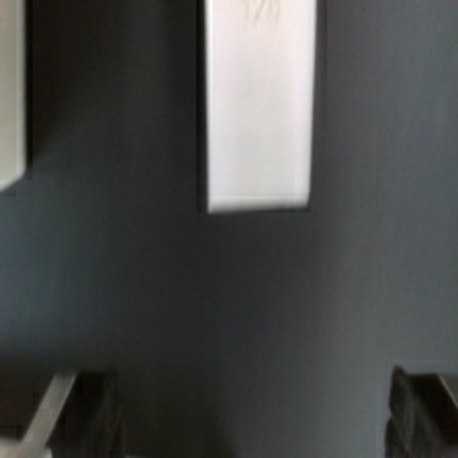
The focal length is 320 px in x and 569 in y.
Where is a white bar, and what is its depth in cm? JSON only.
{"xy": [260, 54], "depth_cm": 9.3}
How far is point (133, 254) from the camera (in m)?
0.133
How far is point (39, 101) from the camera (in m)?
0.122
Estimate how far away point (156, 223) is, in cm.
13.2
